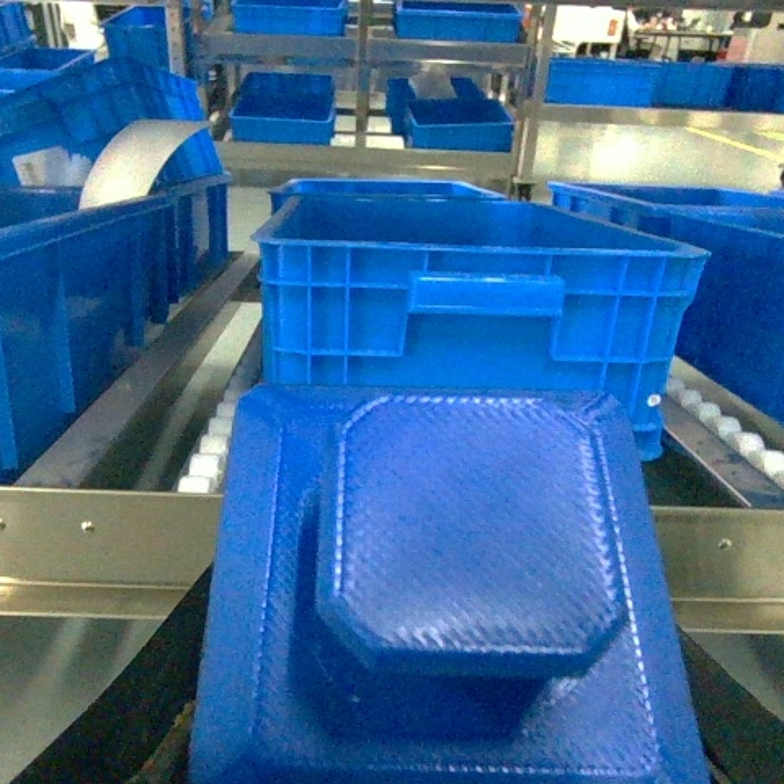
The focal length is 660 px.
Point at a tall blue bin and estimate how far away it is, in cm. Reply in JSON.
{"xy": [441, 605], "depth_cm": 6.0}
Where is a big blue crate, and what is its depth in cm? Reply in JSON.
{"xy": [391, 293], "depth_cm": 45.2}
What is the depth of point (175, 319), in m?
0.815
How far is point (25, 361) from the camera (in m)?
0.462
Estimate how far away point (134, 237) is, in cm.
68.1
